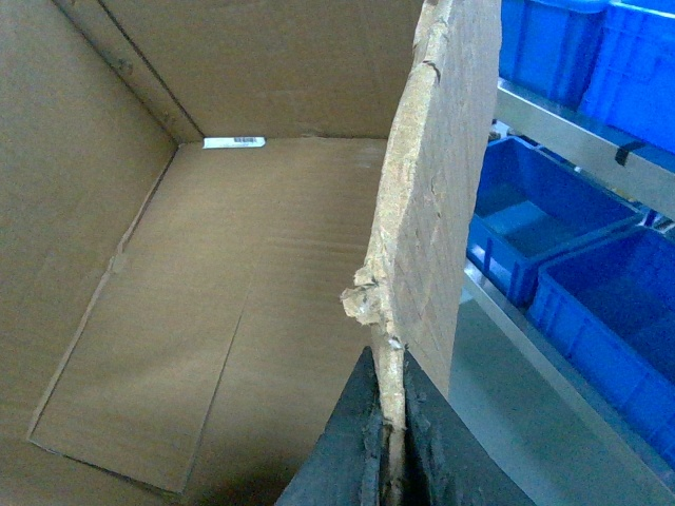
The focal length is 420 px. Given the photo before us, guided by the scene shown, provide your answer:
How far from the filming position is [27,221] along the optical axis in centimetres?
30.1

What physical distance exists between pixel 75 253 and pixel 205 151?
0.498ft

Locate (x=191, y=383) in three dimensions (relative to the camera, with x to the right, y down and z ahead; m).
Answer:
(-0.108, 0.087, 0.297)

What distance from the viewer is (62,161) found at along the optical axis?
322 millimetres

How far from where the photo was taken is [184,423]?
11.18 inches

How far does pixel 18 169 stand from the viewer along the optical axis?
0.292 m

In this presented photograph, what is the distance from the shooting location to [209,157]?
0.412 metres

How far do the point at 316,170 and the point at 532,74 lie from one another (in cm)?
57.0

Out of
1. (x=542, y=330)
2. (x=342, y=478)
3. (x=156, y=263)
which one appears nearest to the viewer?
(x=342, y=478)

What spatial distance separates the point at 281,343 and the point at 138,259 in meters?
0.162

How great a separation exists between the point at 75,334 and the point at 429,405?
1.148ft

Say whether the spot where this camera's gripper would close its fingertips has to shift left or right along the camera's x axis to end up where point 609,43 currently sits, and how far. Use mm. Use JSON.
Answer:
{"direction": "right", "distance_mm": 374}

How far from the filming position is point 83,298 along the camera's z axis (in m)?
0.344

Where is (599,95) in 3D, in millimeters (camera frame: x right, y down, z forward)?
(402, -260, 668)

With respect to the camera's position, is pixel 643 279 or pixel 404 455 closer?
pixel 404 455

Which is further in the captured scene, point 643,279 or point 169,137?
point 643,279

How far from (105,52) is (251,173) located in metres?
0.146

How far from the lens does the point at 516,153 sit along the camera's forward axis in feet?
4.135

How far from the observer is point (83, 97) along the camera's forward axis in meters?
0.333

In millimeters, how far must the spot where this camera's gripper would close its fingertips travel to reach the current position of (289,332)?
206

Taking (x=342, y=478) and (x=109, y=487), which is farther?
(x=109, y=487)

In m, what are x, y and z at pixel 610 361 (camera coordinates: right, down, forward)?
(0.486, 0.187, 0.774)

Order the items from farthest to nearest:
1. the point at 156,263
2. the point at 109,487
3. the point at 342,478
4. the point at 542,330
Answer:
the point at 542,330 → the point at 156,263 → the point at 109,487 → the point at 342,478

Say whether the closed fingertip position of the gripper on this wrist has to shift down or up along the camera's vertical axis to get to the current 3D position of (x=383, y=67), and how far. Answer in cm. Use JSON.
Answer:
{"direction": "up", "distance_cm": 15.7}

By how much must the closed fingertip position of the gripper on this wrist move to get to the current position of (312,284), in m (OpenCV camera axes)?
(-0.033, -0.005, 0.213)

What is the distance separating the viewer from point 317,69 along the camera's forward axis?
311mm

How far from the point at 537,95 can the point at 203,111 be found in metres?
0.610
